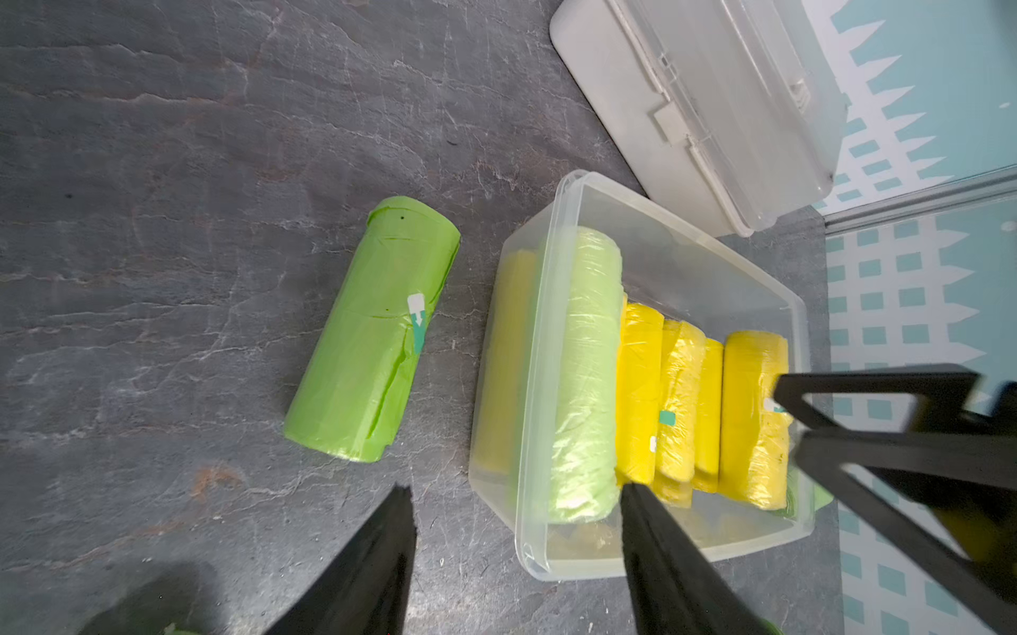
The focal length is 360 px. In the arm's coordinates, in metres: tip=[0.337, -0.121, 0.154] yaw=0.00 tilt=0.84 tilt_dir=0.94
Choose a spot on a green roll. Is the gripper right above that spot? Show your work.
Green roll: at (347, 406)
Spot straight below the gripper: (383, 437)
Gap right in the picture ~ -0.028 m
Gap up in the picture ~ 0.020 m
Picture right, in the arm's axes = (cos(yaw), sin(yaw)) = (cos(0.00), sin(0.00)) = (1.000, 0.000)
Picture up, in the arm's axes = (-sin(yaw), cos(yaw)) = (0.000, 1.000)
Move = gap right * picture right + gap up * picture up = -0.028 * (1.000, 0.000) + 0.020 * (0.000, 1.000) = (-0.028, 0.020) m
Goal = tip + move = (0.337, -0.121) + (-0.028, 0.020) = (0.309, -0.101) m
Length of the move = sqrt((-0.028)**2 + 0.020**2) = 0.034 m
Lined up (within 0.02 m)? 0.034 >= 0.02, so no
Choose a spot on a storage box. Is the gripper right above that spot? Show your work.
Storage box: at (683, 274)
Spot straight below the gripper: (383, 437)
Gap right in the picture ~ 0.225 m
Gap up in the picture ~ 0.112 m
Picture right, in the arm's axes = (cos(yaw), sin(yaw)) = (cos(0.00), sin(0.00)) = (1.000, 0.000)
Picture up, in the arm's axes = (-sin(yaw), cos(yaw)) = (0.000, 1.000)
Move = gap right * picture right + gap up * picture up = 0.225 * (1.000, 0.000) + 0.112 * (0.000, 1.000) = (0.225, 0.112) m
Goal = tip + move = (0.337, -0.121) + (0.225, 0.112) = (0.562, -0.009) m
Length of the move = sqrt(0.225**2 + 0.112**2) = 0.251 m
Lined up (within 0.02 m)? 0.251 >= 0.02, so no
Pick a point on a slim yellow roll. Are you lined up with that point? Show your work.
Slim yellow roll: at (754, 426)
Spot straight below the gripper: (383, 437)
Gap right in the picture ~ 0.286 m
Gap up in the picture ~ -0.007 m, ignoring height (the point only appears above the landing spot because of the viewpoint)
Picture right, in the arm's axes = (cos(yaw), sin(yaw)) = (cos(0.00), sin(0.00)) = (1.000, 0.000)
Picture up, in the arm's axes = (-sin(yaw), cos(yaw)) = (0.000, 1.000)
Move = gap right * picture right + gap up * picture up = 0.286 * (1.000, 0.000) + (-0.007) * (0.000, 1.000) = (0.286, -0.007) m
Goal = tip + move = (0.337, -0.121) + (0.286, -0.007) = (0.623, -0.128) m
Length of the move = sqrt(0.286**2 + (-0.007)**2) = 0.286 m
Lined up (within 0.02 m)? 0.286 >= 0.02, so no
